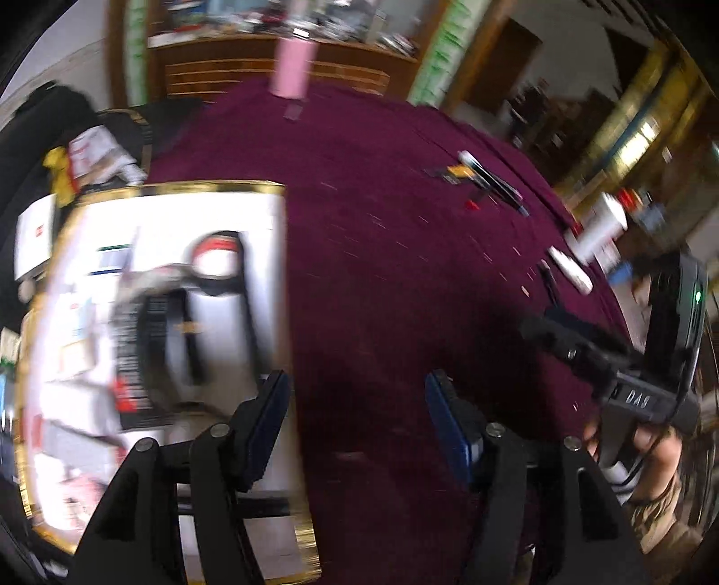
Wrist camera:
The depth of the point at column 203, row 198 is 0.223 m.
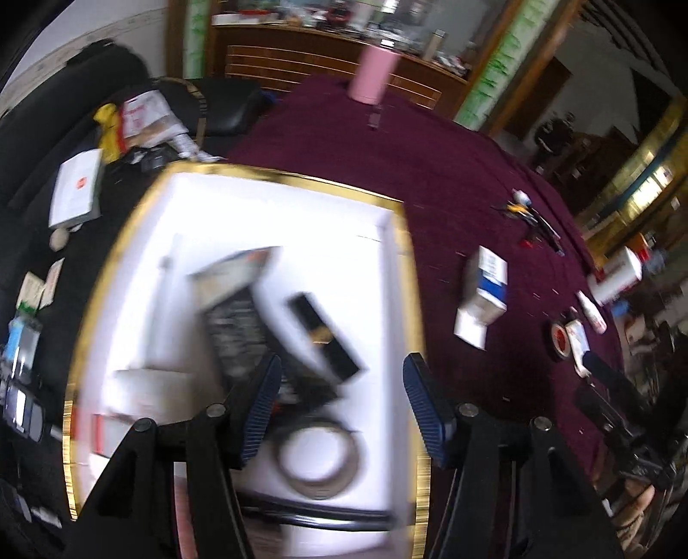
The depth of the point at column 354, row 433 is 0.171 m.
